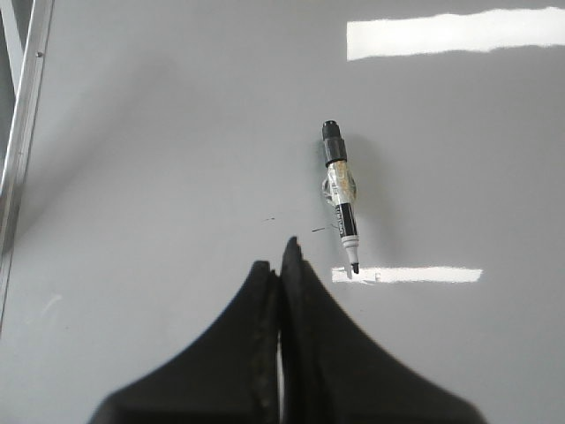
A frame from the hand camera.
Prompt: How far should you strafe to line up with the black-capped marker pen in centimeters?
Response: Right 5.2 centimeters.

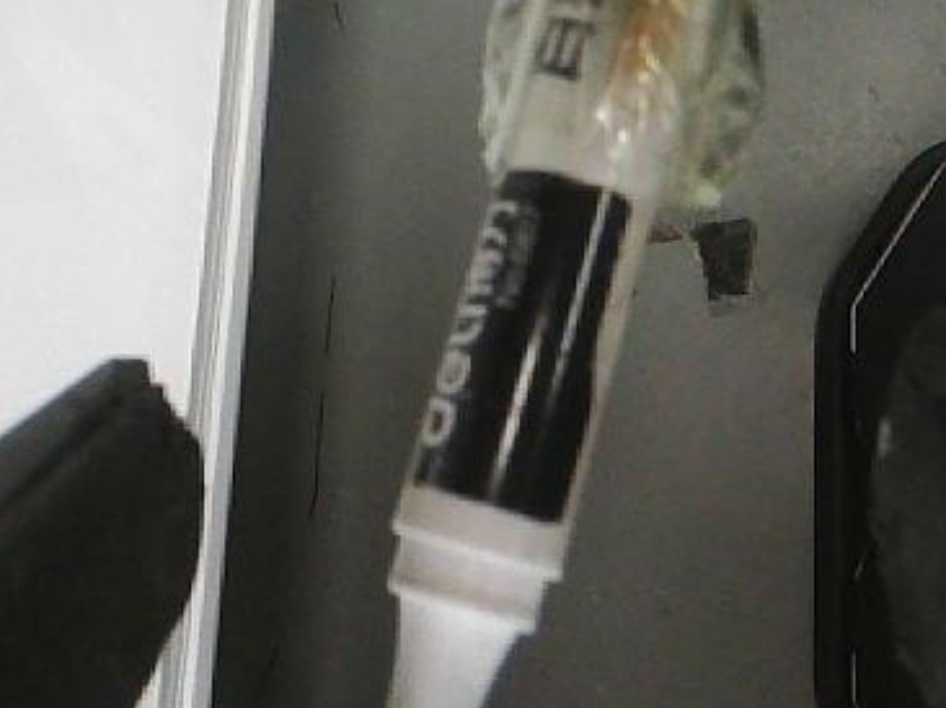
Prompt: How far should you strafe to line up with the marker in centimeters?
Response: Right 0.9 centimeters.

